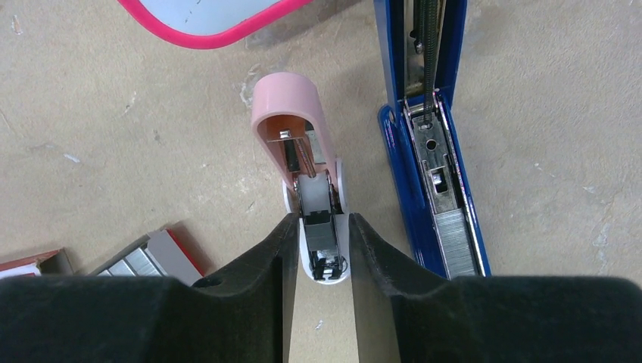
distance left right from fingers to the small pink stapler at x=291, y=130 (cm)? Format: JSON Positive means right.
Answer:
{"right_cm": -1.0}
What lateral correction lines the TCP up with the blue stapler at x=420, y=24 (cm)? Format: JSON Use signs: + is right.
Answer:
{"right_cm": 3.1}
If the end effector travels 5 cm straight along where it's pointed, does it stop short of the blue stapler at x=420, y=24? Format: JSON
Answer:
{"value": false}
